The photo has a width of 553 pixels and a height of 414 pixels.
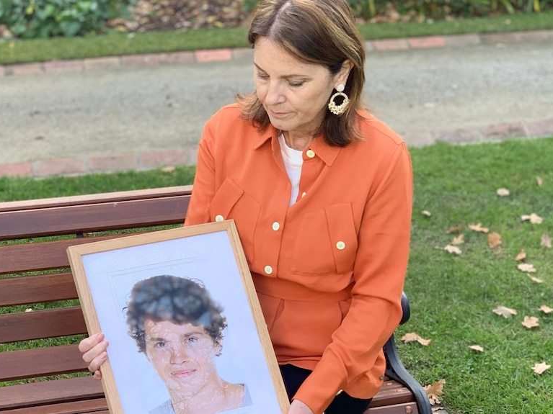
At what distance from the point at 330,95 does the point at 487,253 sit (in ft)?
8.55

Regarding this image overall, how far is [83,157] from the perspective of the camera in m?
5.78

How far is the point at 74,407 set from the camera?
2.65 meters

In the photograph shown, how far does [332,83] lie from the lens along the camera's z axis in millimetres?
2274

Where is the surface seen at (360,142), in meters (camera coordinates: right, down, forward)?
(0.27, -0.21, 2.36)

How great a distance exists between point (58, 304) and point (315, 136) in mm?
2149

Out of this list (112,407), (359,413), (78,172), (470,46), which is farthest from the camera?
(470,46)

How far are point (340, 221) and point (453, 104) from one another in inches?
193

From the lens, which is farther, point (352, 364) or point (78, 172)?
point (78, 172)

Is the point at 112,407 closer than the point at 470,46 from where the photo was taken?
Yes

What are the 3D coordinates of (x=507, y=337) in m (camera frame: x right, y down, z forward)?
(1.22, 0.69, 3.86)

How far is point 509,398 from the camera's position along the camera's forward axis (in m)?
3.39

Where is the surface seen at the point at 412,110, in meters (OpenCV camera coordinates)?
(1.26, -0.89, 6.80)

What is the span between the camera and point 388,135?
238cm

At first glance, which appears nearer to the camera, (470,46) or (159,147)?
(159,147)

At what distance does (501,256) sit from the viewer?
4.55 m

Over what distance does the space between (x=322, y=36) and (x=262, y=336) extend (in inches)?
37.3

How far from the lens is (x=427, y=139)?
20.3ft

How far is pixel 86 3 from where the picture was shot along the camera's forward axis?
28.0 feet

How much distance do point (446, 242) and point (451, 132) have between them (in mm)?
1834

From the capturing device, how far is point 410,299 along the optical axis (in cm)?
418

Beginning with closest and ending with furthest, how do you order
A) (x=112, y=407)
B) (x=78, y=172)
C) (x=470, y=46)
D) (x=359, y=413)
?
(x=112, y=407), (x=359, y=413), (x=78, y=172), (x=470, y=46)

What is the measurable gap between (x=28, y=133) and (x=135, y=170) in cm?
131
